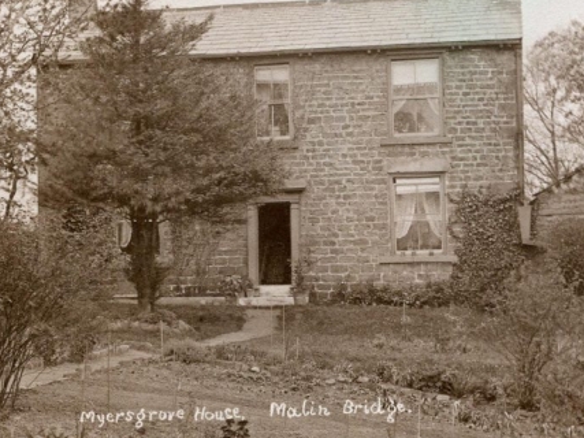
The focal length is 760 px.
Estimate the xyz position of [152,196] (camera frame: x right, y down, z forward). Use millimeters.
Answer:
(-1364, -221, 7345)

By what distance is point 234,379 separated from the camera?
273 inches

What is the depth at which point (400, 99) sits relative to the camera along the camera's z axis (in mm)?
8261

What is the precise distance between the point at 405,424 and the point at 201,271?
2537 mm

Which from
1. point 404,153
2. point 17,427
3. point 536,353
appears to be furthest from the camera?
point 404,153

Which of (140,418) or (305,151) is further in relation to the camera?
(305,151)

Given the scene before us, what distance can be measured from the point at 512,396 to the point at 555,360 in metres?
0.49

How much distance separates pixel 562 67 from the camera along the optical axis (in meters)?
7.54

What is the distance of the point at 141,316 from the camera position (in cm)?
713

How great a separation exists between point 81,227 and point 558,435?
4.64 m

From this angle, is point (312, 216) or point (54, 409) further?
point (312, 216)

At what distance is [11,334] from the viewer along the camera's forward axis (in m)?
6.03

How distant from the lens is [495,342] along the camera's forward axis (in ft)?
22.9

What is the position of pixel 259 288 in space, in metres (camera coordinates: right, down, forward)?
(-0.34, 0.72, 7.91)

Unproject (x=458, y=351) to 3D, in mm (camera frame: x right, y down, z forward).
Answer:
(1544, 1224, 7093)

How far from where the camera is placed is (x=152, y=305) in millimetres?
7255

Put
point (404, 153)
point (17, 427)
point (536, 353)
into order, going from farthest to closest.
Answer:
point (404, 153) > point (536, 353) > point (17, 427)

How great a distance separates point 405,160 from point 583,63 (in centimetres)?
192

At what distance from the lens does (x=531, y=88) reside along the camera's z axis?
7831 millimetres

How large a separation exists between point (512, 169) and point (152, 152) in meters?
3.68

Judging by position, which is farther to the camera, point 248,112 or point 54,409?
point 248,112

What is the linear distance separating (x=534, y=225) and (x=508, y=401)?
1.88 meters

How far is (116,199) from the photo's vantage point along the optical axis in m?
7.35
